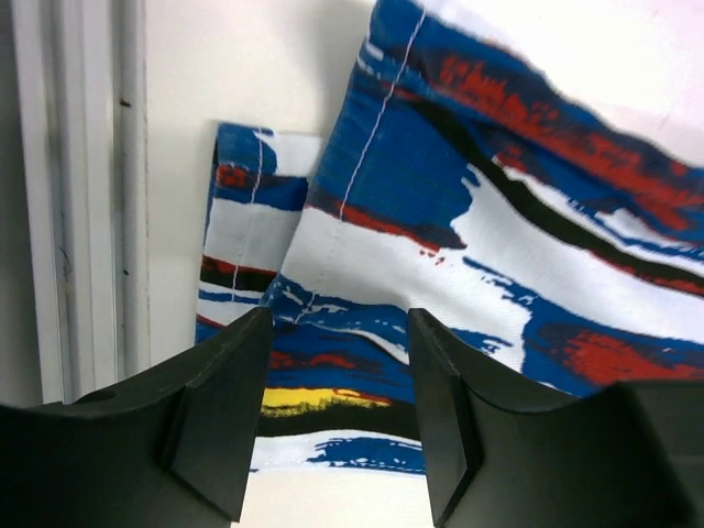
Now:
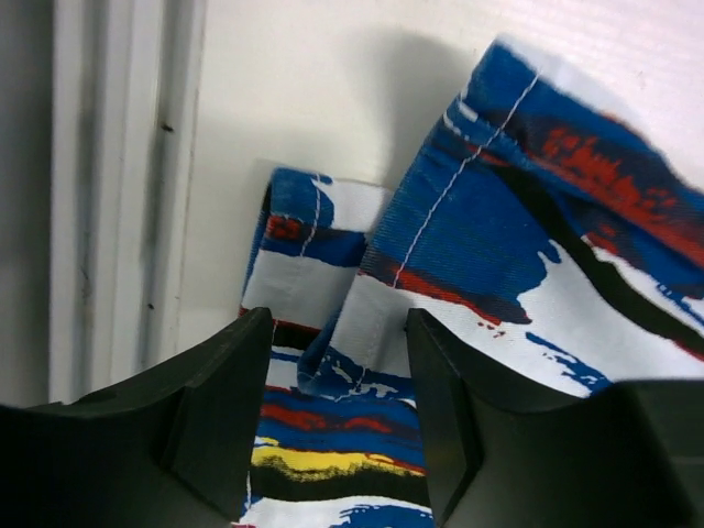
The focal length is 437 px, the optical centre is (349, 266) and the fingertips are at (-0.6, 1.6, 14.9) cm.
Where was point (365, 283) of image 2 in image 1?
[313, 222]
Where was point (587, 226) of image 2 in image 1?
[495, 147]
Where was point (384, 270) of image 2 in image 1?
[328, 208]
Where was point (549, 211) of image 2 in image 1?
[463, 139]
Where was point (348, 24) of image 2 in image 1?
out of view
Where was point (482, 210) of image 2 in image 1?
[408, 146]
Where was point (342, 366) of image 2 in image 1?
[292, 291]
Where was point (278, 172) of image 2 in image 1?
[222, 125]
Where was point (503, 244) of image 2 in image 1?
[431, 175]
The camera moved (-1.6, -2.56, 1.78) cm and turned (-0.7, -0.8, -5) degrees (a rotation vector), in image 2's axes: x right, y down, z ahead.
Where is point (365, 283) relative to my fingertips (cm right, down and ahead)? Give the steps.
Match in image 1: (313, 222)
Lens distortion: small
With the camera's turn undone = (313, 222) rotated by (0.7, 0.8, 5) degrees = (323, 214)
Shift in y = 214 - 283 = -69 px
Pixels from centre = 214 - 266 = -52 px
Depth = (focal length * move down - pixels from centre * move ahead) / shift = (437 * (-2.56) - (-52) * 1.78) / (-69) = (-1118.72 - (-92.56)) / (-69) = -1026.16 / (-69) = 14.9 cm
Right of the camera = (x - centre x) * depth / focal length = (365 - 349) * 14.9 / 437 = 0.5 cm
Down from the camera = (y - centre y) * depth / focal length = (283 - 266) * 14.9 / 437 = 0.6 cm
From the fingertips = (right, down, depth) - fingertips = (0.5, 0.6, 14.9) - (-0.6, 1.6, 14.9) = (1.1, -1.0, 0.0) cm
Would closing now pinch that exact spot? maybe
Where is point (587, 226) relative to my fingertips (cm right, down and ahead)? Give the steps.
Match in image 1: (495, 147)
Lens distortion: small
With the camera's turn undone = (495, 147) rotated by (0.7, 0.8, 5) degrees = (512, 154)
Shift in x = 512 - 587 = -75 px
Pixels from centre = 512 - 349 = 163 px
Depth = (focal length * move right - pixels from centre * move ahead) / shift = (437 * (-1.6) - 163 * 1.78) / (-75) = (-699.2 - 290.14) / (-75) = -989.34 / (-75) = 13.2 cm
Right of the camera = (x - centre x) * depth / focal length = (587 - 349) * 13.2 / 437 = 7.2 cm
Down from the camera = (y - centre y) * depth / focal length = (226 - 266) * 13.2 / 437 = -1.2 cm
From the fingertips = (right, down, depth) - fingertips = (7.2, -1.2, 13.2) - (-0.6, 1.6, 14.9) = (7.8, -2.8, -1.7) cm
Would closing now pinch that exact spot? no
